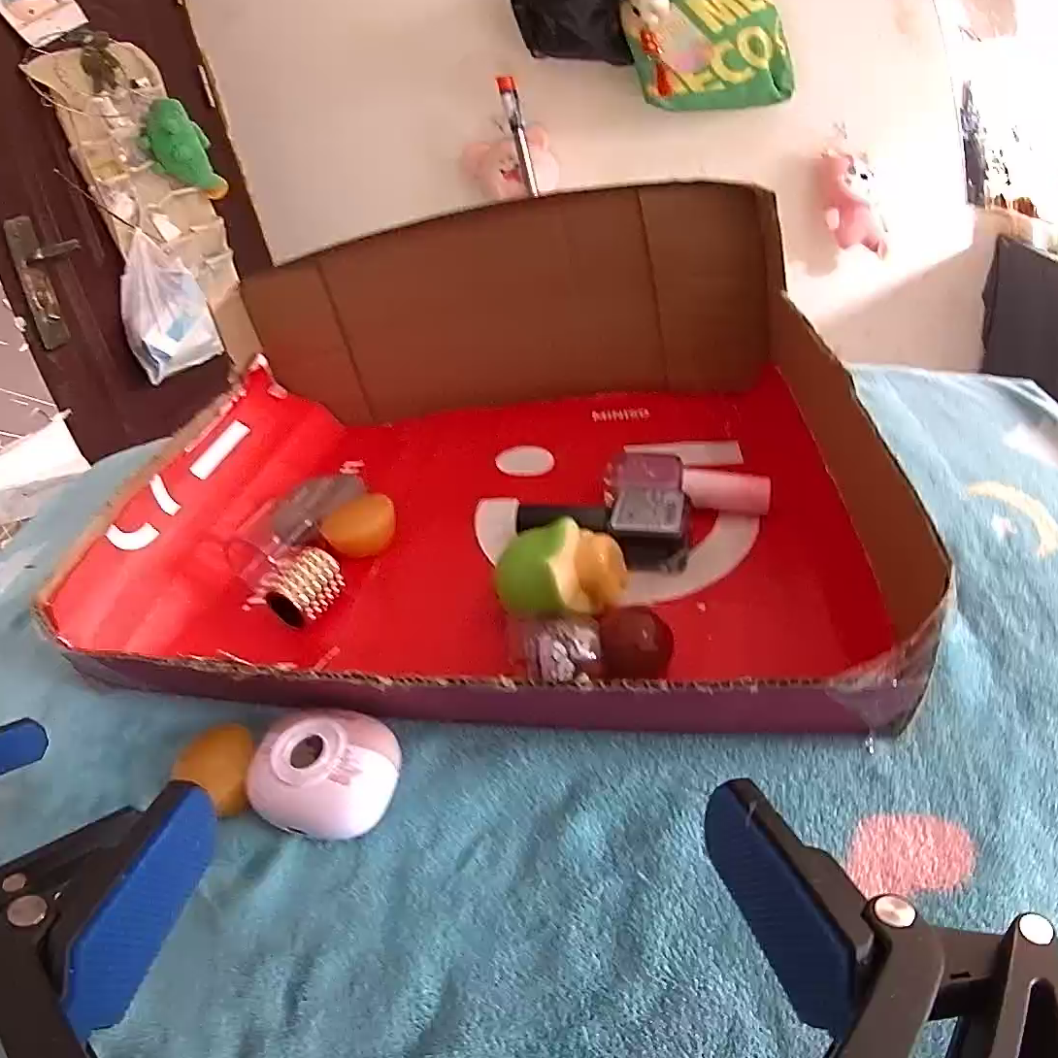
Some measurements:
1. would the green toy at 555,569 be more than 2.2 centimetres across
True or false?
true
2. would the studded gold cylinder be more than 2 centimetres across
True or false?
true
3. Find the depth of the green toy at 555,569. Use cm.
about 20.2 centimetres
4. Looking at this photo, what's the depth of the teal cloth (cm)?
about 13.6 centimetres
